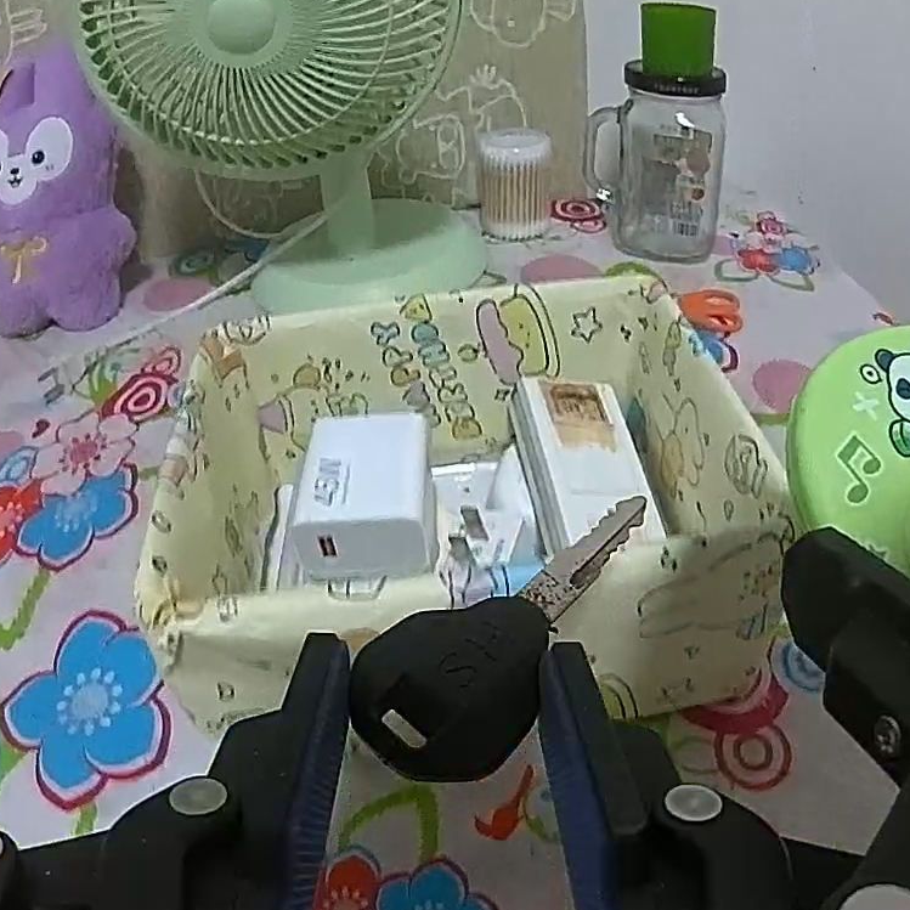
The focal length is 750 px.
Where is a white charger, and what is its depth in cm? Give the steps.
Position in the image: (363, 501)
Edge pixels: (293, 500), (432, 492)
Size in pixels = sqrt((432 - 293)^2 + (500 - 492)^2) = 139 px
Physical size: about 4.8 cm
Distance from the camera = focal length * physical size / size in pixels = 750 * 4.8 / 139 = 25.9 cm
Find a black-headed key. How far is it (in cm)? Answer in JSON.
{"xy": [448, 693], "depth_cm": 11.9}
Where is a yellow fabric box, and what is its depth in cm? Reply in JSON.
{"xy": [236, 626], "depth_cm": 18.8}
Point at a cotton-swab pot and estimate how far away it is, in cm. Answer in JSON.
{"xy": [515, 182], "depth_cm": 53.1}
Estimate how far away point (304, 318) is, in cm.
30.3
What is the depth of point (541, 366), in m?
0.32
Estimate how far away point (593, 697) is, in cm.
10.1
